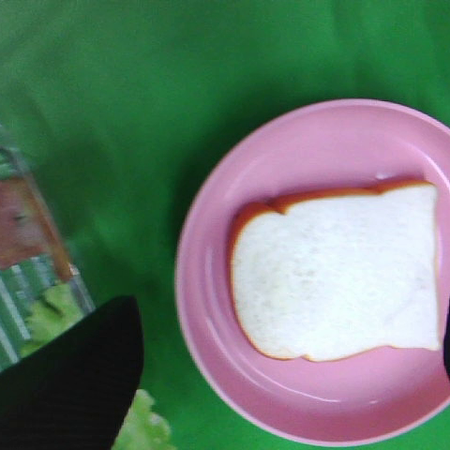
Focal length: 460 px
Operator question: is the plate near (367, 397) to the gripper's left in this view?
No
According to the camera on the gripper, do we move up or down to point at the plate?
down
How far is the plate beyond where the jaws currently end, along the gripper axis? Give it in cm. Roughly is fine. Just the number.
14
